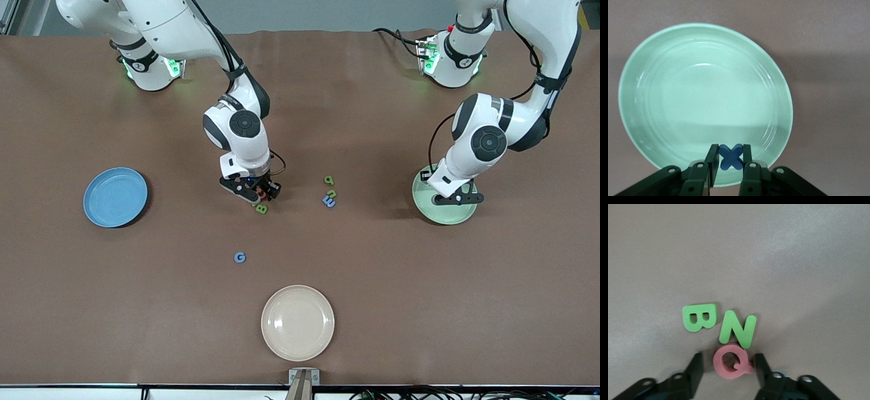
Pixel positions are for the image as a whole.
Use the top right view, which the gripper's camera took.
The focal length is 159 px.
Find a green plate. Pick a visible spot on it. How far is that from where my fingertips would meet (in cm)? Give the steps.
Where the fingertips would meet: pixel (730, 159), depth ~ 16.4 cm
Green plate: pixel (657, 94), depth ~ 19.9 cm
Ahead = object depth - fingertip depth = 19.9 - 16.4 = 3.5 cm
Right of the fingertips ~ -9.4 cm
Down from the fingertips ~ -6.9 cm
Total distance = sqrt(ahead**2 + right**2 + down**2) = sqrt(3.5**2 + (-9.4)**2 + (-6.9)**2) = 12.2 cm
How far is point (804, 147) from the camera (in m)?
0.214
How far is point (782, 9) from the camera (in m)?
0.165
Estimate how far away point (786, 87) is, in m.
0.158
